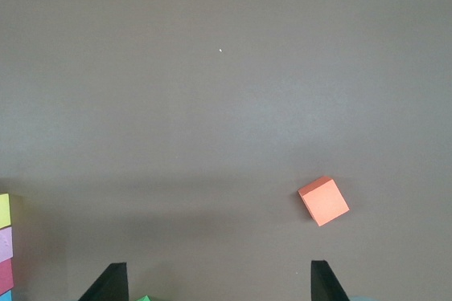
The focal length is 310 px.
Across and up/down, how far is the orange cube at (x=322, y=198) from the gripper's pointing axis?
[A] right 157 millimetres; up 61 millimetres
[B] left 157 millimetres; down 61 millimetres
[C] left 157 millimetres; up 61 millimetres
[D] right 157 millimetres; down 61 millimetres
[D] right 157 millimetres; down 61 millimetres
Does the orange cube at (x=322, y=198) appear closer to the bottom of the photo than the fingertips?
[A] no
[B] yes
[A] no
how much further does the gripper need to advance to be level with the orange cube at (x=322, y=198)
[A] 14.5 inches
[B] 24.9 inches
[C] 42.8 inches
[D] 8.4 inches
[A] 14.5 inches
